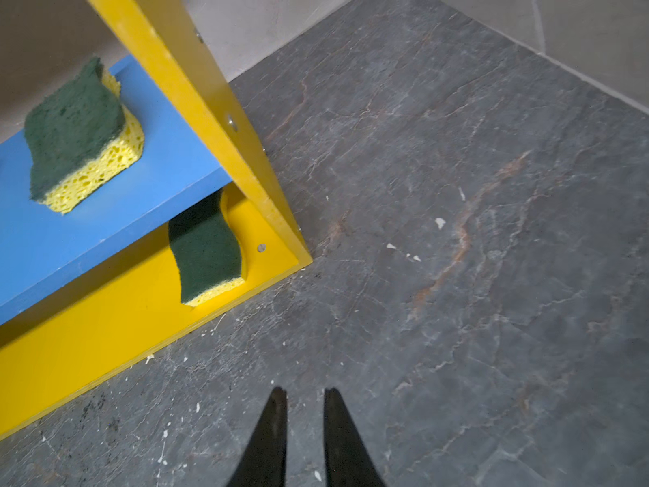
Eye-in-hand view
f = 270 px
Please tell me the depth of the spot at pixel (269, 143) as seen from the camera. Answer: roughly 0.358 metres
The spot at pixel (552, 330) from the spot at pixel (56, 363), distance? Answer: roughly 0.472 metres
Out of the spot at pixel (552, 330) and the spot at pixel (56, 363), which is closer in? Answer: the spot at pixel (552, 330)
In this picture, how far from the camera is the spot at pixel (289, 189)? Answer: roughly 0.317 metres
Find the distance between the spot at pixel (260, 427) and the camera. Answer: roughly 0.073 metres
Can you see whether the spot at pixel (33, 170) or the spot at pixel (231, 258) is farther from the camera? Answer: the spot at pixel (231, 258)
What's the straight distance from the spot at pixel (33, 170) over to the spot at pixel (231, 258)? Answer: roughly 0.146 metres
